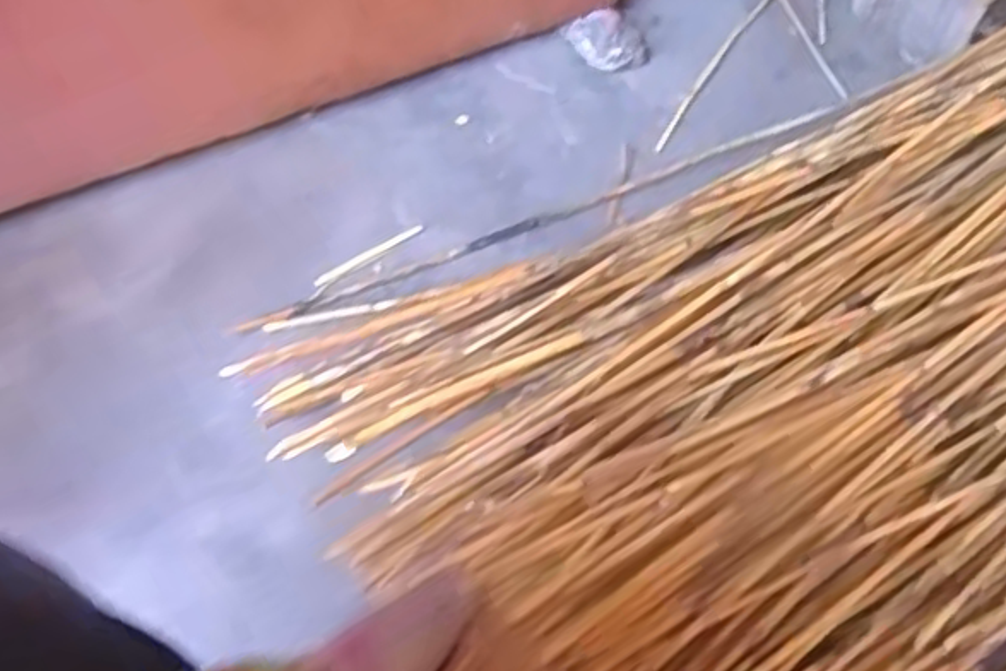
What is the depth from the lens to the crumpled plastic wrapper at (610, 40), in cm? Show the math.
Opposite edges: (589, 12), (634, 68)
Real size across the view ~ 7.4 cm
Apparent size = sqrt((634 - 589)**2 + (68 - 12)**2) = 72 px
Focal length ~ 950 px
Depth = focal length * real size / apparent size = 950 * 7.4 / 72 = 97.6 cm
